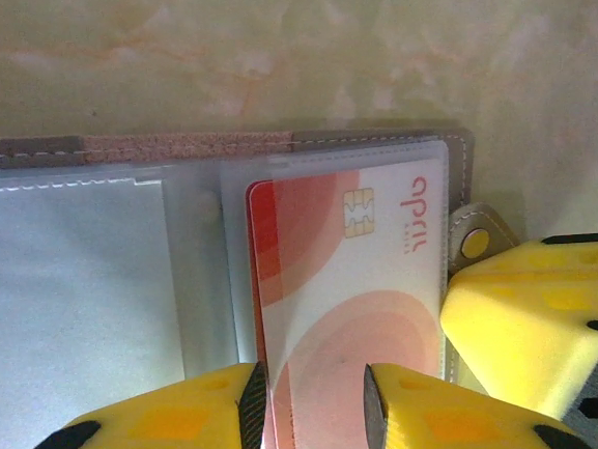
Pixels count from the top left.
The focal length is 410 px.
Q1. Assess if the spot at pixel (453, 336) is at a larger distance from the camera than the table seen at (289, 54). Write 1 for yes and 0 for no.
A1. 1

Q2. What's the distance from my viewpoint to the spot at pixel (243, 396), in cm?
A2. 7.2

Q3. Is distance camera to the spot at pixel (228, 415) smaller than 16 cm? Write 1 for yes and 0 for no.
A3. 1

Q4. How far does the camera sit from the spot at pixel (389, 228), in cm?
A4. 10.4

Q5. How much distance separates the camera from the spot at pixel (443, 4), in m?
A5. 0.110

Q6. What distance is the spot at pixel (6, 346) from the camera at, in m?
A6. 0.074

